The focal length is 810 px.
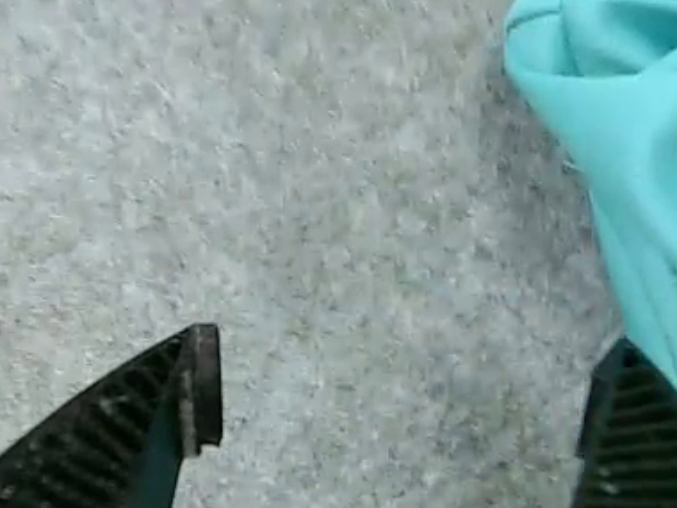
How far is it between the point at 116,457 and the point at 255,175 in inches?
4.38

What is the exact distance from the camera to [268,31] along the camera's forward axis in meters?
0.199

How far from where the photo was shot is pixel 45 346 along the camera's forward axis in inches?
8.17

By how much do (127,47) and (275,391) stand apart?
0.313 ft

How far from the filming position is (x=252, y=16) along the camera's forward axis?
199mm

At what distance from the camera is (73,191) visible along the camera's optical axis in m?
0.205

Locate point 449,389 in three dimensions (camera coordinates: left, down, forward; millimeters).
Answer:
(-26, 32, 198)

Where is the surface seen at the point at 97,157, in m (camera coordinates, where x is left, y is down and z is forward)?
(0.063, -0.025, 0.205)

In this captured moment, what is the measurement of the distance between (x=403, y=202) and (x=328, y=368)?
0.044 metres

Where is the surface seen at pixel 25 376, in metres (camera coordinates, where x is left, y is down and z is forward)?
(0.082, 0.033, 0.208)

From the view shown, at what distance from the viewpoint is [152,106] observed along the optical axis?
203 millimetres

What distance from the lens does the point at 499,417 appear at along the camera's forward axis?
0.197 meters

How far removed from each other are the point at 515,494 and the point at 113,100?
0.137m

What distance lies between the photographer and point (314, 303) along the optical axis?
0.200 meters

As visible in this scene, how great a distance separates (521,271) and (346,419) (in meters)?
0.054

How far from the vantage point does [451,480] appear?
19.8 cm

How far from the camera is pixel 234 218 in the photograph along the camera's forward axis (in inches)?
7.93

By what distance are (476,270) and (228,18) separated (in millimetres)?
87
